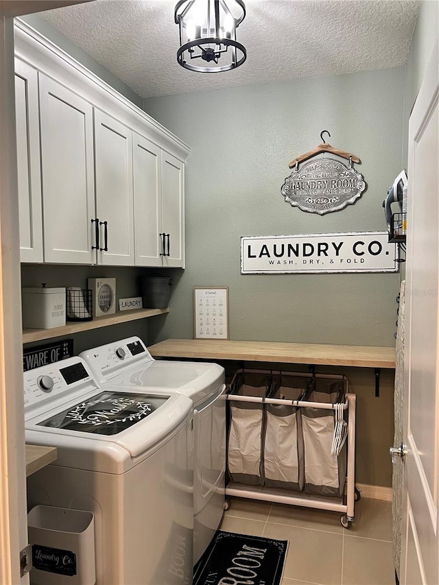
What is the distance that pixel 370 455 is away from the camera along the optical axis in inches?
114

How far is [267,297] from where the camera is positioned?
3.07 meters

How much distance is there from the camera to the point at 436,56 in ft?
3.01

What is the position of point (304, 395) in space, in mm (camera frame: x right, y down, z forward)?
(518, 624, 2662)

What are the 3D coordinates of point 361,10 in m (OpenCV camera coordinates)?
(0.69, -1.37, 2.14)

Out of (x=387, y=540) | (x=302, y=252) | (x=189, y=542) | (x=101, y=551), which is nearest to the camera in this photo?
(x=101, y=551)

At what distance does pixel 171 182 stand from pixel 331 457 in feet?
6.61

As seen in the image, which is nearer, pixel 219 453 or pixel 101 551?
pixel 101 551

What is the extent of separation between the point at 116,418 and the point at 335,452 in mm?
1372

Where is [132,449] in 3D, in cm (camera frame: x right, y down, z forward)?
(-29, 53, 148)

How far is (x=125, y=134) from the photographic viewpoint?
2375 mm

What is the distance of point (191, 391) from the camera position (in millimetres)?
2113

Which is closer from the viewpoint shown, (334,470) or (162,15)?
(162,15)

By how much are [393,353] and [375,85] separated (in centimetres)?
169

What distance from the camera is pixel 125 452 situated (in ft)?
4.78

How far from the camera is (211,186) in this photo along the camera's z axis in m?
3.14

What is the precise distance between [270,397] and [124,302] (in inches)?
44.3

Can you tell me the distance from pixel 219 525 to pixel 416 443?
182cm

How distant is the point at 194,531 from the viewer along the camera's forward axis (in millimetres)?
2115

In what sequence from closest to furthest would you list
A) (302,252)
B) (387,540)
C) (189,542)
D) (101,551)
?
1. (101,551)
2. (189,542)
3. (387,540)
4. (302,252)

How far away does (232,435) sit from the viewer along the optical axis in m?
2.74

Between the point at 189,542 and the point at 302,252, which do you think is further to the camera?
the point at 302,252

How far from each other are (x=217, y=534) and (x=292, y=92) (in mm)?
2794
